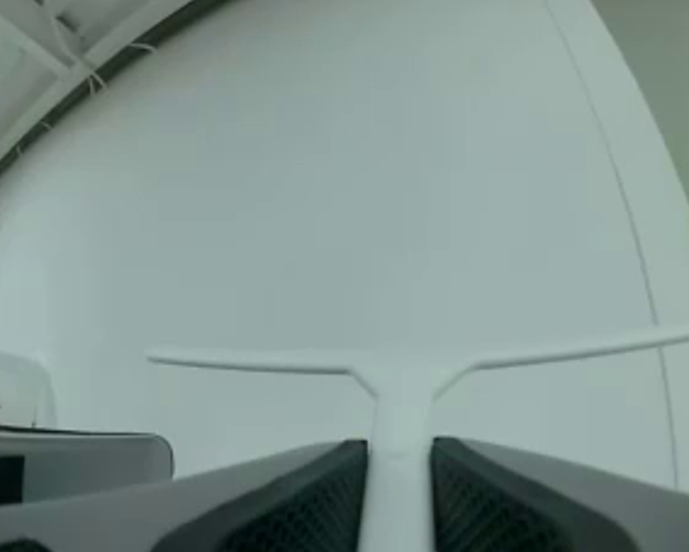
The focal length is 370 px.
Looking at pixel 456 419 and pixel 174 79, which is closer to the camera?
pixel 456 419

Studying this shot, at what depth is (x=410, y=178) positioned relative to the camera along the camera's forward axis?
0.617m

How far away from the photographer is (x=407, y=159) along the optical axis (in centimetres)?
63.2

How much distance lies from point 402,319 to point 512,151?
0.329 metres

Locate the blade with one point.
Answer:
[429, 356]

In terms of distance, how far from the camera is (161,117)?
1175mm

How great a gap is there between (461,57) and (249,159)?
1.742ft

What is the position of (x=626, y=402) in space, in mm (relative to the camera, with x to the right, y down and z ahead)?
(344, 165, 365)

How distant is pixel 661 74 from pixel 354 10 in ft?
2.680

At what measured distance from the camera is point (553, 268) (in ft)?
1.505

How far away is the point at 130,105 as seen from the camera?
1.393 m

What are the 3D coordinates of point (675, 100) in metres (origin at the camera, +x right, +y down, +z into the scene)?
(0.712, -0.380, 0.553)

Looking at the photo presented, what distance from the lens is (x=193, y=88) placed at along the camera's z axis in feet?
3.746

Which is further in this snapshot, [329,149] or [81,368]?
[81,368]

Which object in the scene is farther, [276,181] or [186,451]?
[276,181]

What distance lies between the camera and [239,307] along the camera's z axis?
0.707 m

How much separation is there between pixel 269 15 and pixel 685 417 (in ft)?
4.925

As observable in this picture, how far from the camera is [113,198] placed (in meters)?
1.147
